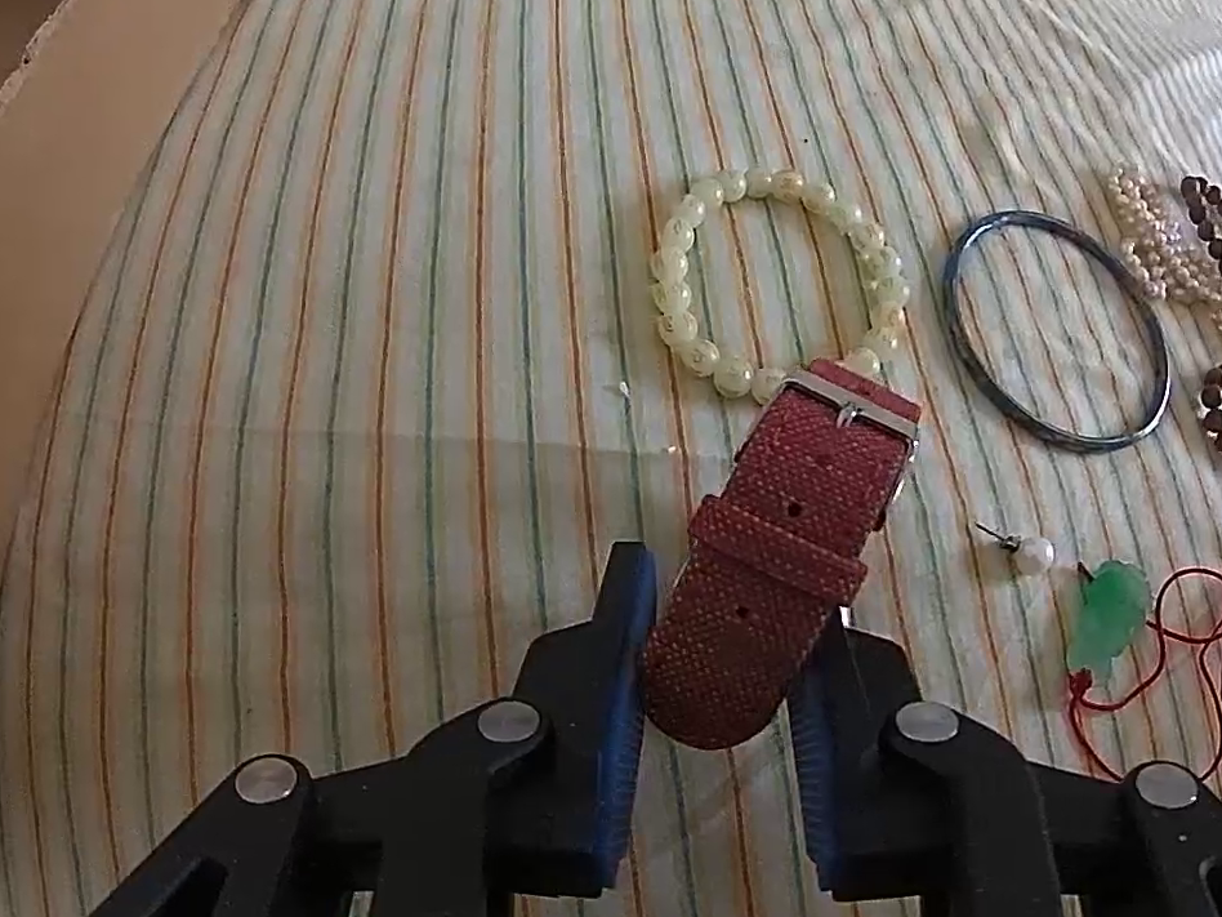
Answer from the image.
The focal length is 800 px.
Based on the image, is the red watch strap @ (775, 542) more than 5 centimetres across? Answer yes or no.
no
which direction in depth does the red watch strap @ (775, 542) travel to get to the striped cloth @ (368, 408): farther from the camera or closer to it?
farther
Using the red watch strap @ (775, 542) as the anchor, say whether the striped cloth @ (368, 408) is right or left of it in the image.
left
